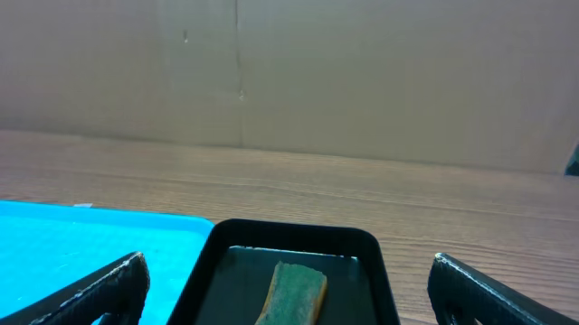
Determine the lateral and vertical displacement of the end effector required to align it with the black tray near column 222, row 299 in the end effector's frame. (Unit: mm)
66 millimetres left; 177 millimetres down
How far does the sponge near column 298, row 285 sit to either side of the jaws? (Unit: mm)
11 millimetres right
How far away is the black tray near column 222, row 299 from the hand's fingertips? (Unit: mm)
~233 millimetres
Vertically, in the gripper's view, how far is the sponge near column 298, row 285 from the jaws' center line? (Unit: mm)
154 millimetres down
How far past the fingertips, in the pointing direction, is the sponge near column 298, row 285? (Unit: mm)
~134 millimetres
